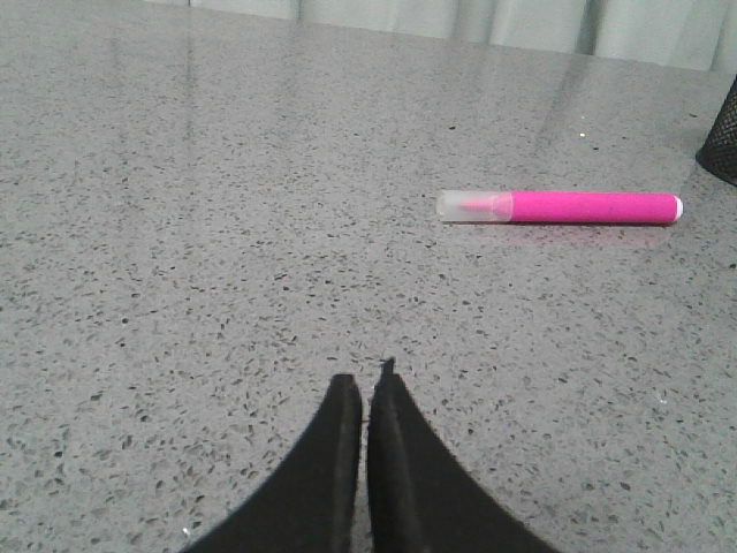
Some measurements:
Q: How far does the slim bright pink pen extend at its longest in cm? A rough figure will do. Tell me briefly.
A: Probably 13 cm.
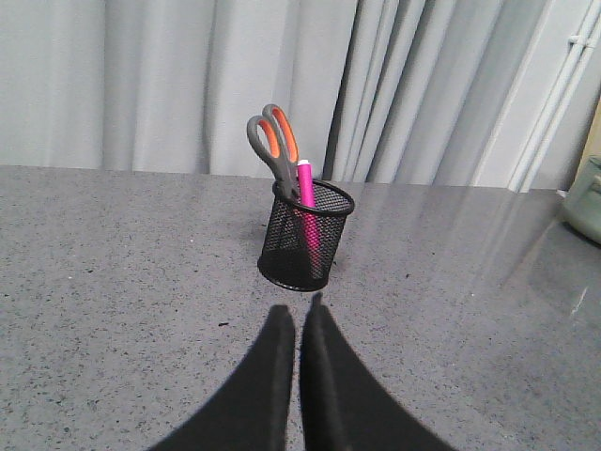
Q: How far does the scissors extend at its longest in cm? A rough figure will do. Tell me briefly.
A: Probably 8 cm.
